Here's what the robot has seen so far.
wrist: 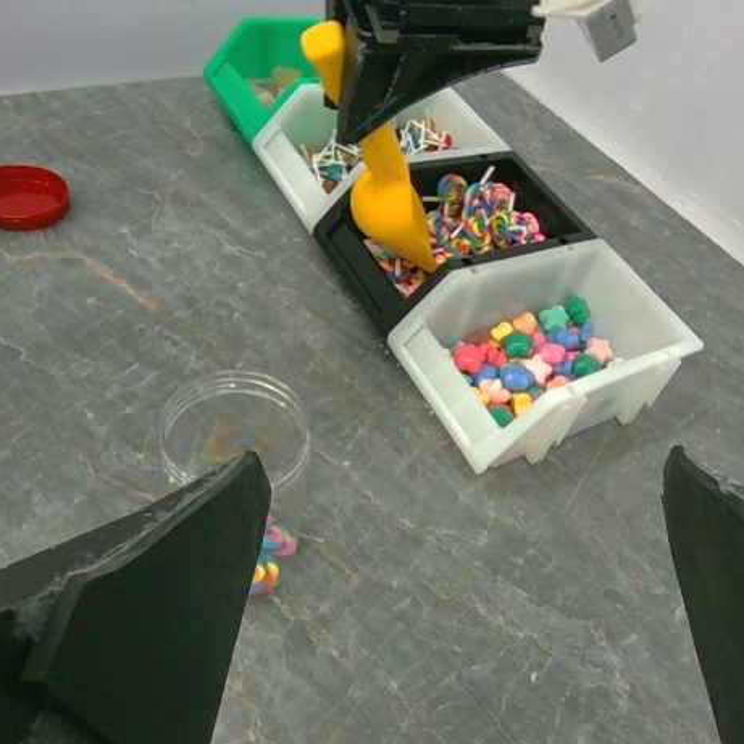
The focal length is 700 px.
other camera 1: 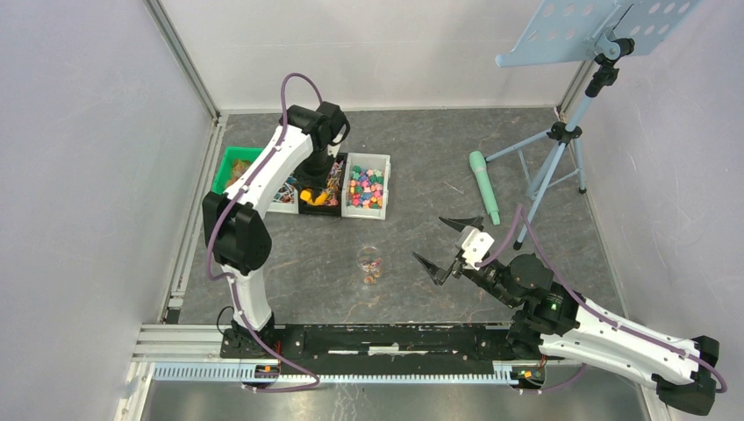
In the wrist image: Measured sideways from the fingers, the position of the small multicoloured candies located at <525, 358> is 4.1cm to the right.
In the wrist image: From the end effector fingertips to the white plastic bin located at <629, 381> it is 33.5cm.
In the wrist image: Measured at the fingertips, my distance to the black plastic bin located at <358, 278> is 38.0cm.
